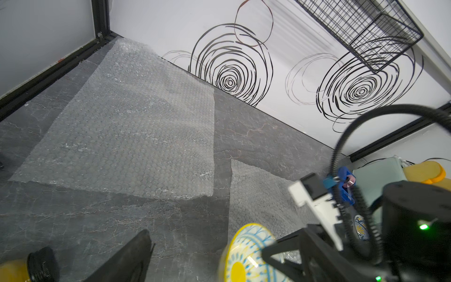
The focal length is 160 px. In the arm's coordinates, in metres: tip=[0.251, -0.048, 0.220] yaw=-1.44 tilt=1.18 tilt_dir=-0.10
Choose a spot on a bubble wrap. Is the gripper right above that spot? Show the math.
Bubble wrap: pixel (127, 140)
Where the gripper would land: (158, 255)
Error right in the image ≈ -0.100 m
Error up in the image ≈ 0.173 m
Image right, in the arm's axes = (cos(yaw), sin(yaw)) = (cos(-1.44), sin(-1.44)) = (0.130, -0.991)
Image up, in the arm's axes = (-sin(yaw), cos(yaw)) = (0.991, 0.130)
Move = error right × image right + error up × image up = -0.100 × (0.130, -0.991) + 0.173 × (0.991, 0.130) = (0.158, 0.122) m
Target = tip + move = (0.251, -0.048) + (0.158, 0.122) = (0.409, 0.074) m
Length of the move = √(0.158² + 0.122²) = 0.200 m
Lined up (within 0.02 m)? 0.200 ≥ 0.02, so no
